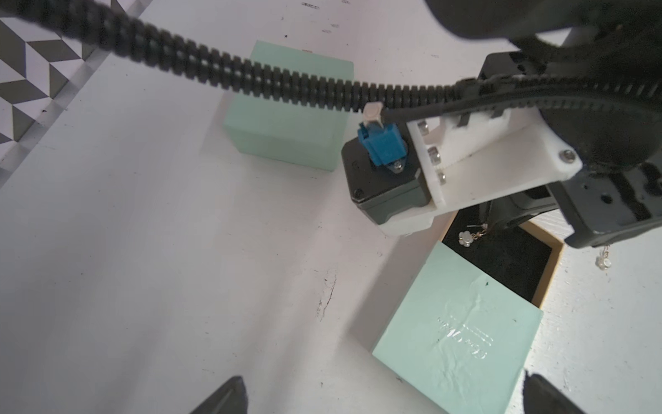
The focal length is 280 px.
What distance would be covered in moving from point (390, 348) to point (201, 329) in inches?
5.65

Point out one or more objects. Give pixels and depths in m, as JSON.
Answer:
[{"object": "loose earring", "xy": [603, 260], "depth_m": 0.222}]

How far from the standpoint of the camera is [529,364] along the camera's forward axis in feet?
0.664

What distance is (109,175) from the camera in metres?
0.275

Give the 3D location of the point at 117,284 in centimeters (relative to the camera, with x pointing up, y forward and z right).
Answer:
(-5.8, 24.0, -16.5)

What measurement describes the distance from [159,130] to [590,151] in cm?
32.7

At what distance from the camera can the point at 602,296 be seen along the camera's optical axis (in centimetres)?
21.6

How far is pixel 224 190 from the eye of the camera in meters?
0.264

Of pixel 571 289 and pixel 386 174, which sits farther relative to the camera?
pixel 571 289

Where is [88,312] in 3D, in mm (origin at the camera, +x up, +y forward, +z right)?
(-75, 234, -182)

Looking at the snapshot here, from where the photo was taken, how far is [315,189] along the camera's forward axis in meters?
0.260

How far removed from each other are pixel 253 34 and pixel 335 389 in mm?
342

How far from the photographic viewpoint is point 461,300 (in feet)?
0.614

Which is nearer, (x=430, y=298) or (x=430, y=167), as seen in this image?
(x=430, y=167)

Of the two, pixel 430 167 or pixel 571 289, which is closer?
pixel 430 167

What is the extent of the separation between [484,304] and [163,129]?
31.5 centimetres

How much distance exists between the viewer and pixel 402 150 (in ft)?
0.322

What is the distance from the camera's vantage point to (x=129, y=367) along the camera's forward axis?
0.218 meters
